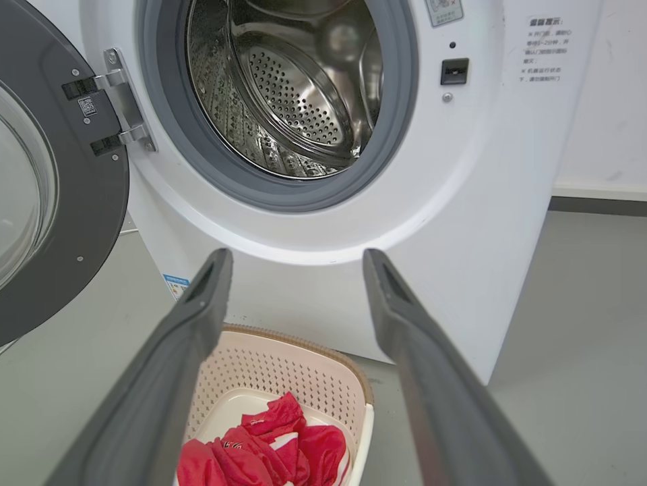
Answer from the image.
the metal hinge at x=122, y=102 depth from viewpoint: 42.8 centimeters
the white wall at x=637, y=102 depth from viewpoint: 74.7 centimeters
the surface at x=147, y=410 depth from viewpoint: 5.9 centimeters
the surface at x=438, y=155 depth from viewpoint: 36.3 centimeters
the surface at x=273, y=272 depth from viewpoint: 53.3 centimeters
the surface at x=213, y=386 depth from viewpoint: 56.1 centimeters
